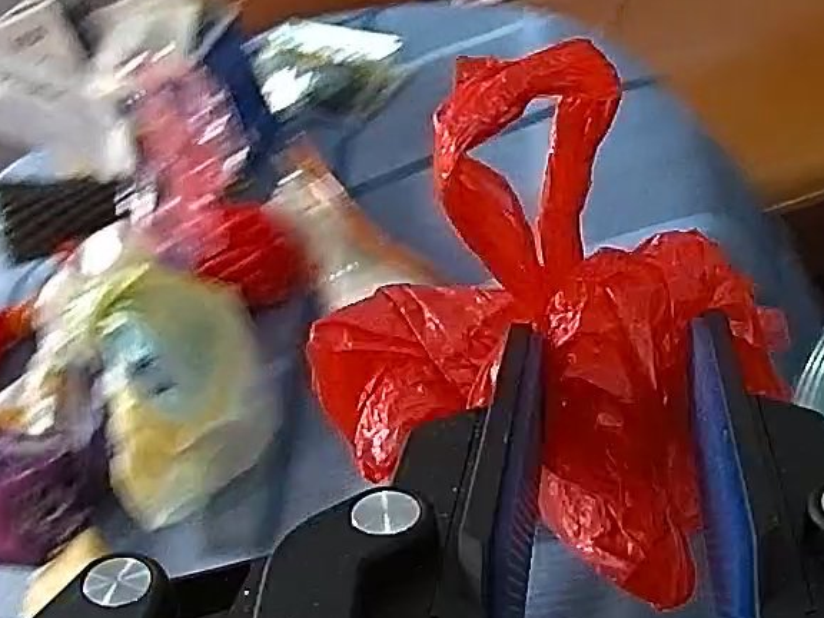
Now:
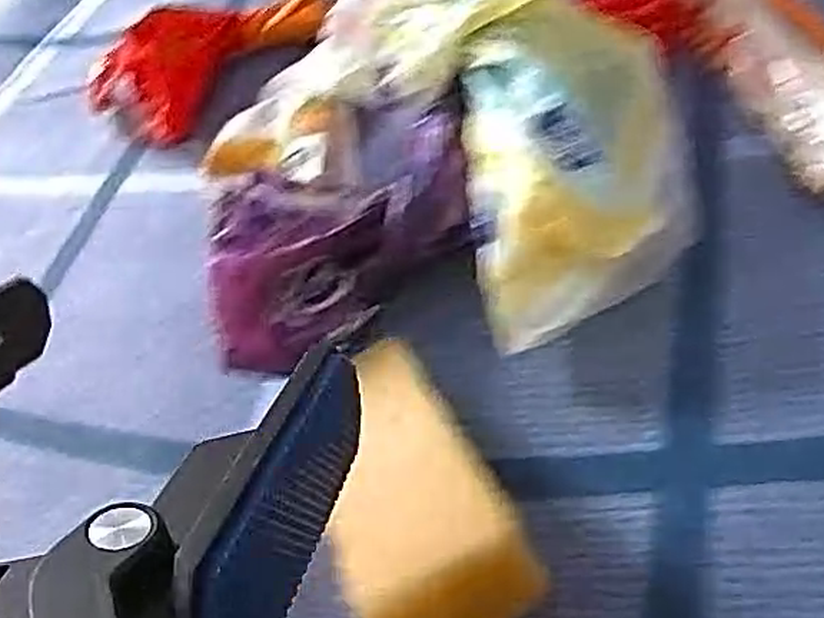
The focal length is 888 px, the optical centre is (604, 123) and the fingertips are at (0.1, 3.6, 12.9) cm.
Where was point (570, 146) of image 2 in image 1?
[154, 379]
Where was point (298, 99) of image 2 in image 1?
[41, 373]
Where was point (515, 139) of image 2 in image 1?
[121, 381]
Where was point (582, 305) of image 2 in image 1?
[197, 487]
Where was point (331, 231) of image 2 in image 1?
[45, 463]
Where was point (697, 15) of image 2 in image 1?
[300, 251]
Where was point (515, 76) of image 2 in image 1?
[125, 337]
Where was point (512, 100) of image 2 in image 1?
[122, 355]
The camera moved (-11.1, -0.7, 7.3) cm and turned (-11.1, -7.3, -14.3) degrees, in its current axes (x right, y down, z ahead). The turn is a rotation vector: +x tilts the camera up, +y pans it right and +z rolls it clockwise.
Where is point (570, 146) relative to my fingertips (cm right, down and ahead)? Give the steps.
In image 1: (154, 379)
Lens distortion: too large to triangulate
Estimated depth ≈ 19.5 cm
Right of the camera = (x − centre x) × depth / focal length = (570 − 604) × 19.5 / 888 = -0.7 cm
Down from the camera = (y − centre y) × depth / focal length = (146 − 123) × 19.5 / 888 = 0.5 cm
Offset = (right, down, depth) − fingertips = (-0.7, 0.5, 19.5) − (0.1, 3.6, 12.9) = (-0.8, -3.1, 6.6) cm
Between the fingers? no
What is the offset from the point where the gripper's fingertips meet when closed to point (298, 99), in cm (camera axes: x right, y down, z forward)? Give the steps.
In image 1: (41, 373)
Lens distortion: too large to triangulate
Estimated depth ≈ 27.9 cm
Right of the camera ≈ -10.0 cm
Down from the camera ≈ -0.8 cm
Offset = (right, down, depth) − fingertips = (-10.0, -0.8, 27.9) − (0.1, 3.6, 12.9) = (-10.1, -4.4, 15.0) cm
Between the fingers? no
